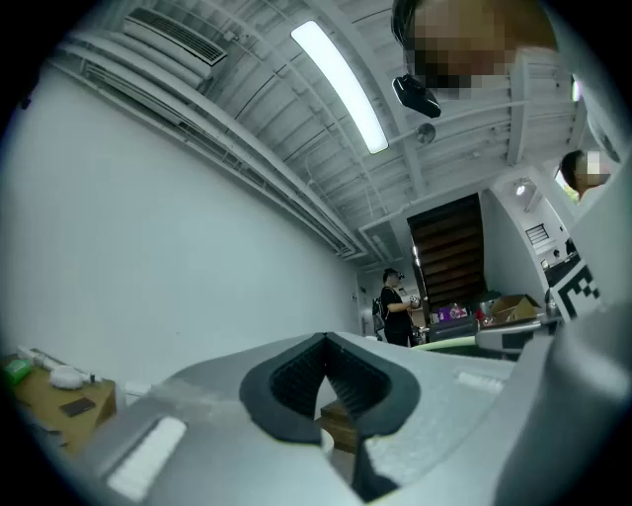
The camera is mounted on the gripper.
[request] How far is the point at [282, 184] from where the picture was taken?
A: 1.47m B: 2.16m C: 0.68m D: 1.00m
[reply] A
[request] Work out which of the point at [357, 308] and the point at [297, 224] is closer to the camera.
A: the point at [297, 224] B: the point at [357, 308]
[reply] A
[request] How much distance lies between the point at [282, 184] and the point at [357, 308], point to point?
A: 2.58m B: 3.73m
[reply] A
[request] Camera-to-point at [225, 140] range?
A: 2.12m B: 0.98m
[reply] B
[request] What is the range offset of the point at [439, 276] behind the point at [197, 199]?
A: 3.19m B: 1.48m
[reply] B
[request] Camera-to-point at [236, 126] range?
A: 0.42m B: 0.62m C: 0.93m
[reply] C
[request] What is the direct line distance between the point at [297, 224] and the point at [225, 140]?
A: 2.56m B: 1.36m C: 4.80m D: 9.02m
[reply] B
